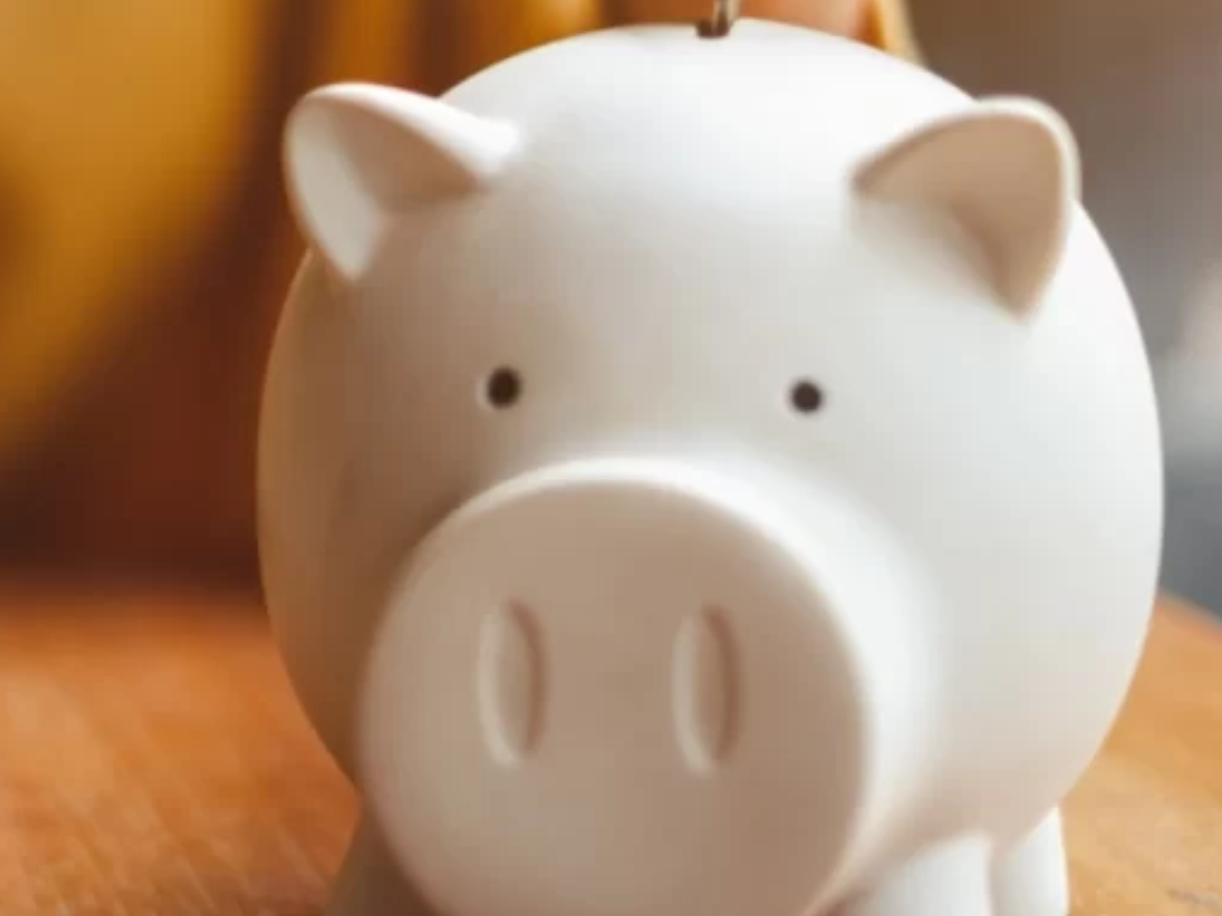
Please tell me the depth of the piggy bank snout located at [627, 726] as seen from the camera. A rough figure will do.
51 cm
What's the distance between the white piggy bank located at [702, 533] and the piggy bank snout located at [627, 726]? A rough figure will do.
3 cm
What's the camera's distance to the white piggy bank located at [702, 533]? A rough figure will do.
50 cm
